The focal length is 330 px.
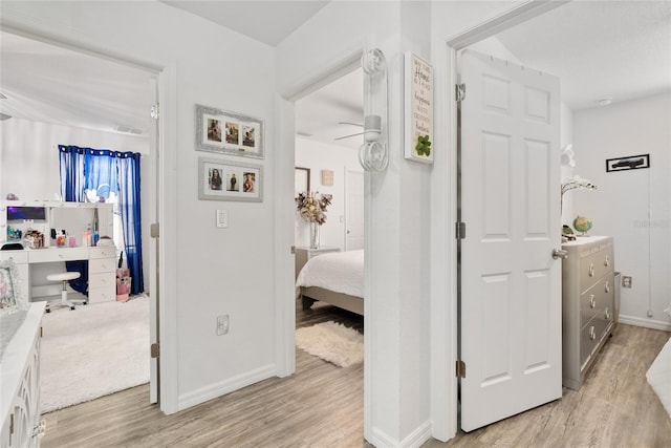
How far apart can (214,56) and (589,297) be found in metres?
3.13

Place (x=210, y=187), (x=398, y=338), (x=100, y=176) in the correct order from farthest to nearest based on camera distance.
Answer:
(x=100, y=176) → (x=210, y=187) → (x=398, y=338)

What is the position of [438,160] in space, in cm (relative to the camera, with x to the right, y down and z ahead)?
(54, -33, 173)

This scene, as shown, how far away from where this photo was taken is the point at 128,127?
464 cm

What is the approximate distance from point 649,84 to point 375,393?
12.9 feet

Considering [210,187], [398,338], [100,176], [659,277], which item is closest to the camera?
[398,338]

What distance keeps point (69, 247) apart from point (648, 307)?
23.2 ft

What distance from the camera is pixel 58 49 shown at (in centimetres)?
259

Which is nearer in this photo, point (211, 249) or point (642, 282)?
point (211, 249)

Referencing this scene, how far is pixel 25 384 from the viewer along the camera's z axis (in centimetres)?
84

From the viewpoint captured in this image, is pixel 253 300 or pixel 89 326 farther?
pixel 89 326

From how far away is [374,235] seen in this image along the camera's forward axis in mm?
1714

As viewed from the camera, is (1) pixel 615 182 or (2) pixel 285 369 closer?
(2) pixel 285 369

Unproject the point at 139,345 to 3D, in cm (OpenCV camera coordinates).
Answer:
(-179, 111, 303)

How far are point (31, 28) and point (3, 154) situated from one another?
12.7ft

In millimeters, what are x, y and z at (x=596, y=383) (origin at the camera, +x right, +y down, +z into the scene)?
(1814, 1110, 2305)

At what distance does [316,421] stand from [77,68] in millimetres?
3441

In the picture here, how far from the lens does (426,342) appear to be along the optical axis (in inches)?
69.0

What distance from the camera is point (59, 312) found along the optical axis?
4160mm

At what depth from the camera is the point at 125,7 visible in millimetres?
1824

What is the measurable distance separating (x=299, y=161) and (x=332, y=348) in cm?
340

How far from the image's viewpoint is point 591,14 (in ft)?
7.10

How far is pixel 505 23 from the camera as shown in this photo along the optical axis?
152 centimetres
